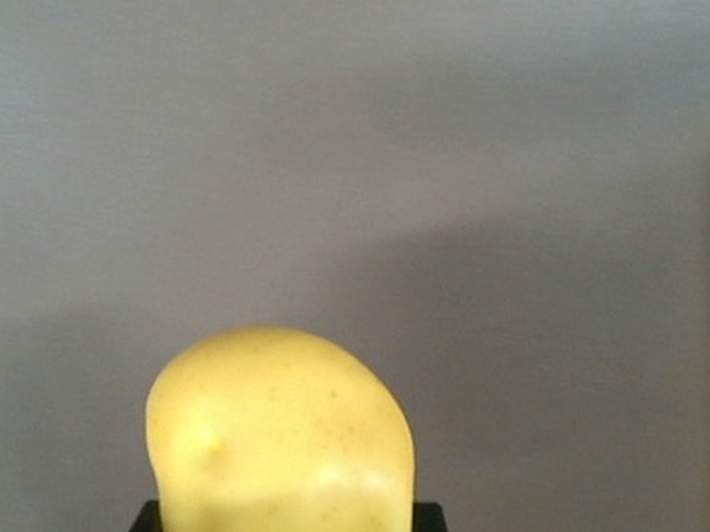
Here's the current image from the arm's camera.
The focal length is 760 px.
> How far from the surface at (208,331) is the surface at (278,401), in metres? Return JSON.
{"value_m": 0.133}
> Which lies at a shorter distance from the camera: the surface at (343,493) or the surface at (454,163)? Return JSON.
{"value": "surface at (343,493)"}
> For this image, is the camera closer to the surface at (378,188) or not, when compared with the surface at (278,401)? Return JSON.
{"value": false}
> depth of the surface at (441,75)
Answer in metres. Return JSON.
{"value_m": 0.260}
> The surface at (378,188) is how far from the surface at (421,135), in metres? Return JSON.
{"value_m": 0.023}
